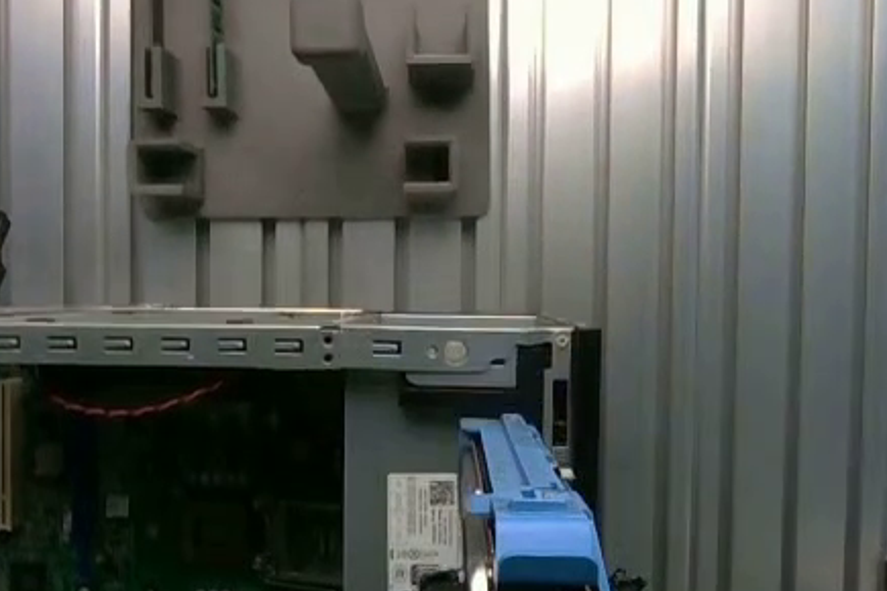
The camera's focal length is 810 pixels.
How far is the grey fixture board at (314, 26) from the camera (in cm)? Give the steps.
Real span ~ 20.3 cm
Endpoints: (134, 28), (487, 25)
Apparent span = sqrt((487 - 134)**2 + (28 - 25)**2) = 353 px
Depth = focal length * real span / apparent span = 810 * 20.3 / 353 = 46.6 cm
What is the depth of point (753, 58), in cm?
47.9
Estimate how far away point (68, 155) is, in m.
0.476
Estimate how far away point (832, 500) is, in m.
0.486
